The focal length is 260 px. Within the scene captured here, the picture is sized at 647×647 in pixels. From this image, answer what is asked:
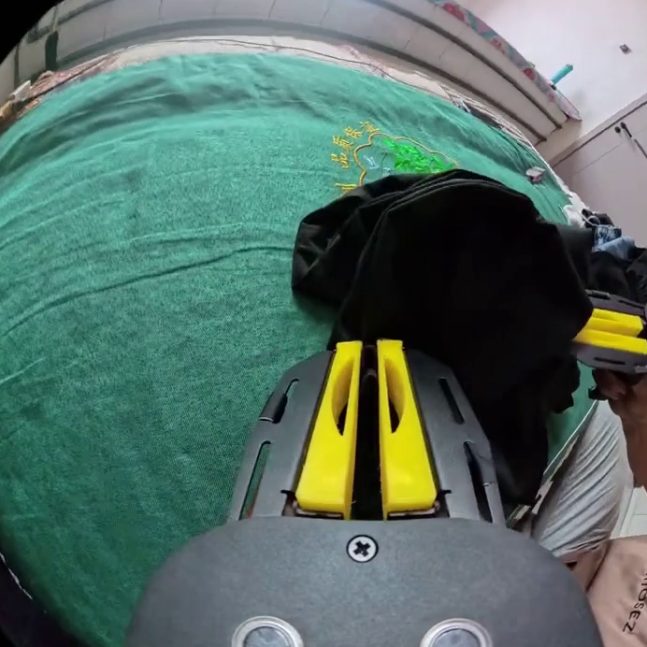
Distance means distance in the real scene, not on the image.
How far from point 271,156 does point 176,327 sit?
8.18 inches

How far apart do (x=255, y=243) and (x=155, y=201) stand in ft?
0.355

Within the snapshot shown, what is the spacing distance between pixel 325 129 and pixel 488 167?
1.262ft

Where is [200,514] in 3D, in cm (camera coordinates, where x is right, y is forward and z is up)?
(-8.8, 13.8, -12.2)

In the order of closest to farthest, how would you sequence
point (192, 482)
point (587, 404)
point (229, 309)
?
point (192, 482) < point (229, 309) < point (587, 404)

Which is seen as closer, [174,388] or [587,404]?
[174,388]

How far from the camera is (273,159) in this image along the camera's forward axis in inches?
10.30

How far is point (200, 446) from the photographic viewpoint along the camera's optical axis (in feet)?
0.514

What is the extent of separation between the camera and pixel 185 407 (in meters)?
0.163

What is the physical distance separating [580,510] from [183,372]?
0.681 metres

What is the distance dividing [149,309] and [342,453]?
18.0 cm

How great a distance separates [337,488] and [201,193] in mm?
259

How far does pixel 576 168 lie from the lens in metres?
1.420

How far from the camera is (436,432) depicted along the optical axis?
0.237 ft

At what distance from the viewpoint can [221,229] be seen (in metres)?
0.215

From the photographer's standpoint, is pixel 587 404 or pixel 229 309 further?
pixel 587 404

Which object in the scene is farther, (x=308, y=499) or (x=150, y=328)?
(x=150, y=328)

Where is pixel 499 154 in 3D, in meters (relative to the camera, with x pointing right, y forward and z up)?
(0.431, 0.507, 0.459)

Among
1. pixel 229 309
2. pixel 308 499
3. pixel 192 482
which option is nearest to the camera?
pixel 308 499

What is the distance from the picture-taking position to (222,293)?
0.198 metres

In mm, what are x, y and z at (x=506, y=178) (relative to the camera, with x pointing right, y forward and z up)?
(409, 471, 359)

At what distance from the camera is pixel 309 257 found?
0.214m

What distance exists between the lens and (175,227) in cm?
20.4
